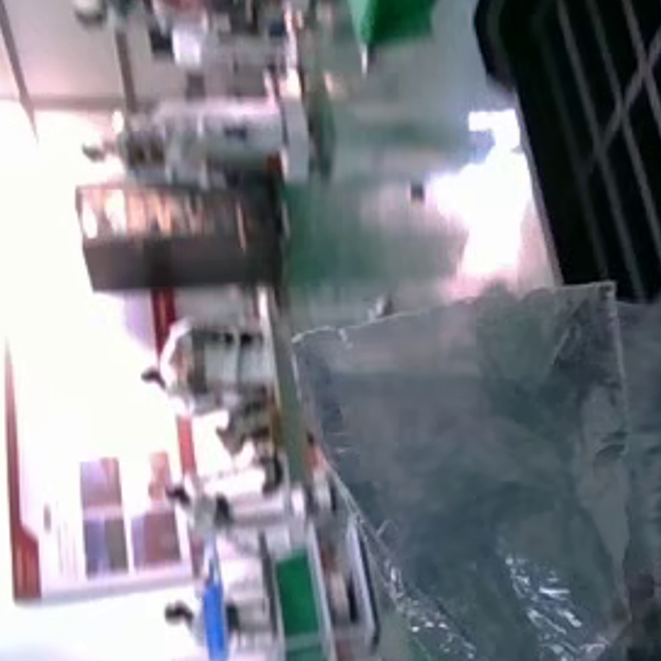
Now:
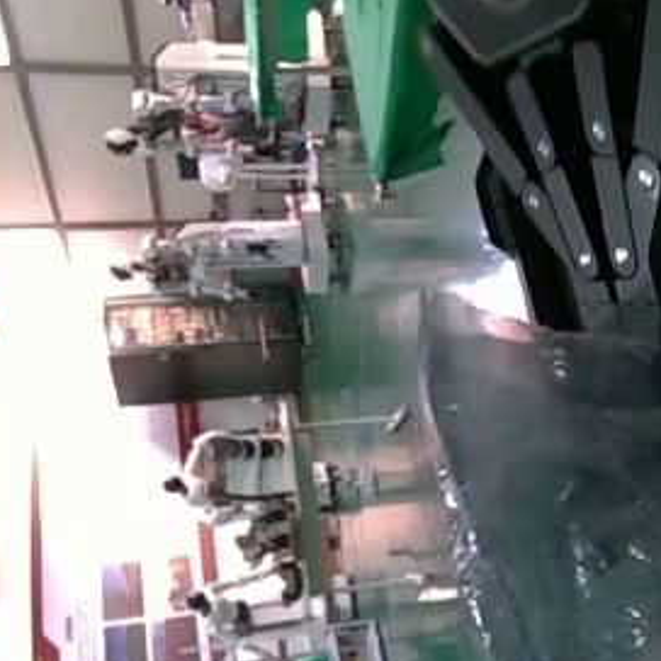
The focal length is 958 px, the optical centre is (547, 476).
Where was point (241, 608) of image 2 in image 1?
[221, 502]
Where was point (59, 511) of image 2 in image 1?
[34, 401]
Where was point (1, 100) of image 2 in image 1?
out of view
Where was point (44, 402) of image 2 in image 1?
[16, 289]
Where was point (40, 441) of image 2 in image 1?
[12, 329]
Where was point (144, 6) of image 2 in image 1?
out of view
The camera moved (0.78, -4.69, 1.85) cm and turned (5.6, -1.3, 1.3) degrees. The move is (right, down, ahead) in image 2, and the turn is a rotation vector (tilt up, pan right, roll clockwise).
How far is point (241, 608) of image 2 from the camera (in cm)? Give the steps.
In image 1: (221, 502)
Lens distortion: small
With the camera's turn undone = (221, 502) rotated by (-5.6, 1.3, -1.3) degrees = (244, 603)
Disparity in y = 603 - 608 = -5 px, too small to triangulate
Depth ~ 642.5 cm
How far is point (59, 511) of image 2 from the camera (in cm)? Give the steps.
In image 1: (34, 401)
Lens distortion: small
With the camera's turn undone = (34, 401) rotated by (-5.6, 1.3, -1.3) degrees = (62, 506)
Disparity in y = 506 - 511 = -5 px, too small to triangulate
Depth ~ 709.7 cm
